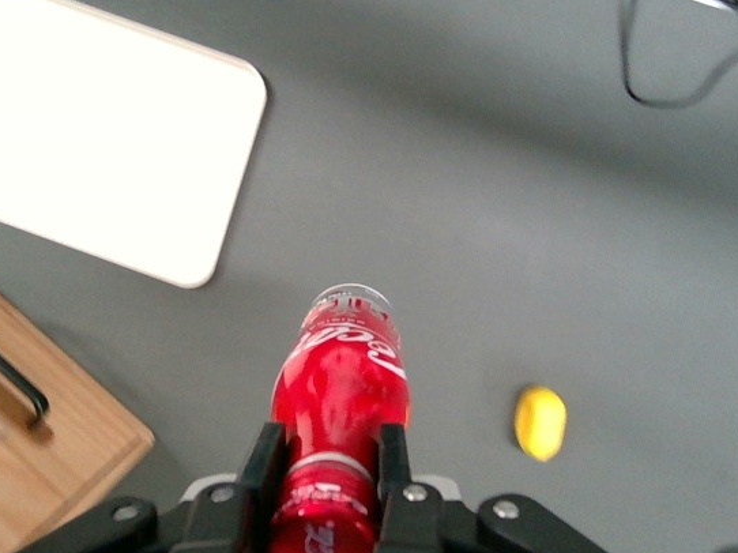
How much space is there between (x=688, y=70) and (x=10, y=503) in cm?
79.6

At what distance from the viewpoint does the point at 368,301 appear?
0.766 feet

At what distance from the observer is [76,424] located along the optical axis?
0.57 meters

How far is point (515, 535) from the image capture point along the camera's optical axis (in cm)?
9.6

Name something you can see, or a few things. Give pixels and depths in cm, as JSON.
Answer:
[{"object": "bottle", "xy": [339, 388], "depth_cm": 16.2}]

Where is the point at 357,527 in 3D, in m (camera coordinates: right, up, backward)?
(-0.003, -0.056, -0.117)

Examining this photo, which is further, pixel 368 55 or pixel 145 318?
pixel 145 318

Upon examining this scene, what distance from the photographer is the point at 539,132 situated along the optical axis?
0.59 metres

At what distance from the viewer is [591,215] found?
0.60 meters

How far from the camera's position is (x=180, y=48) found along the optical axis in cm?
58.2

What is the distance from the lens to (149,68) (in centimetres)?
58.7

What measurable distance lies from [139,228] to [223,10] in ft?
0.88

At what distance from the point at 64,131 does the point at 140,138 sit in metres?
0.09

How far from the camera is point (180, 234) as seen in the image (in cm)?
61.5

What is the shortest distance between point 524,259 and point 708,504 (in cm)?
38.5

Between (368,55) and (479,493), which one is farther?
(479,493)

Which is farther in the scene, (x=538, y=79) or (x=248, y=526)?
(x=538, y=79)

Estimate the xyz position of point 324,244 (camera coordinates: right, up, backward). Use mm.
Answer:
(-52, 37, -613)
